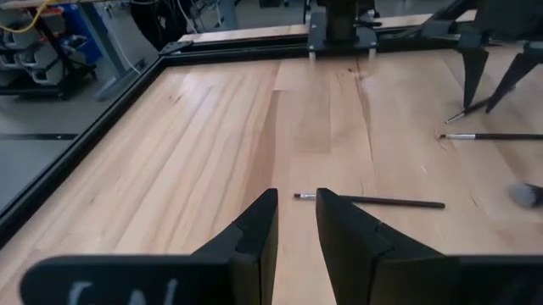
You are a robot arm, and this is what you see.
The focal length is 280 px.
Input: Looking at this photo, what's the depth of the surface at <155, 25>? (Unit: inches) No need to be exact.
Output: 81 inches
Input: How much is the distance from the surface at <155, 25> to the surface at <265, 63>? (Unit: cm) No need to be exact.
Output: 196 centimetres
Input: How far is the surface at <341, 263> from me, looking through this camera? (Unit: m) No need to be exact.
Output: 0.08 metres
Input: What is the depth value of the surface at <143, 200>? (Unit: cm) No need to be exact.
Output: 31 centimetres
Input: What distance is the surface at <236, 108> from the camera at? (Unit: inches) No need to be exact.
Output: 17 inches
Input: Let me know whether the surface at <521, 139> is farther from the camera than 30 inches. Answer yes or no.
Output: No
